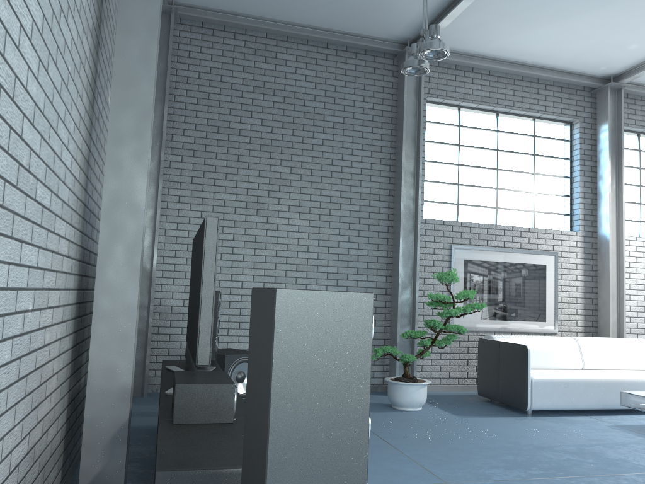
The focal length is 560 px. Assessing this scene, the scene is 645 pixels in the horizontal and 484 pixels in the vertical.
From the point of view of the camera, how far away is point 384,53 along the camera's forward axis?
6646 millimetres

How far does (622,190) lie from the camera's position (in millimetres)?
7061

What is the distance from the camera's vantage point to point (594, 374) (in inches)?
219

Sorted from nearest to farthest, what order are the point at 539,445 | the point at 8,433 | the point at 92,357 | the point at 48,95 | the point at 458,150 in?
the point at 8,433
the point at 48,95
the point at 92,357
the point at 539,445
the point at 458,150

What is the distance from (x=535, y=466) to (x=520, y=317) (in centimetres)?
341

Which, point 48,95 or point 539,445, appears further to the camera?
point 539,445

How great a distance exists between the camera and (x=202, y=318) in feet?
9.11

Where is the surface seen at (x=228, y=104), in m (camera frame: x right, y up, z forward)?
(-1.03, 1.49, 6.09)

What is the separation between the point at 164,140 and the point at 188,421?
389 cm

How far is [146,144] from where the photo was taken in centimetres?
279

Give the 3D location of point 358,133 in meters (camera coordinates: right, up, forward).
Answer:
(0.41, 1.25, 6.47)

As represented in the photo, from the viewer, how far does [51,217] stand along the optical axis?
2088mm

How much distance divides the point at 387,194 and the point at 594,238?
2.92 meters

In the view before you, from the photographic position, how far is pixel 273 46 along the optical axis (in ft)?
20.6

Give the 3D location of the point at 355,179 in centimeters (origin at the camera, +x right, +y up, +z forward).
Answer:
(38, 72, 641)

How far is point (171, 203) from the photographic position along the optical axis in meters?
5.84

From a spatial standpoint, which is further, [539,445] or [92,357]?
[539,445]

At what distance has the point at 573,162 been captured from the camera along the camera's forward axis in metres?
7.39

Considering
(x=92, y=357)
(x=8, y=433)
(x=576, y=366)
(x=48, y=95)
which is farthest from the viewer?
(x=576, y=366)

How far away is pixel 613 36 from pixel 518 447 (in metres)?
4.60

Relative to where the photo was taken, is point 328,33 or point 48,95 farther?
point 328,33

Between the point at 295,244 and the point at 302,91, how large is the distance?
175 cm

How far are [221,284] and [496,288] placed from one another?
130 inches
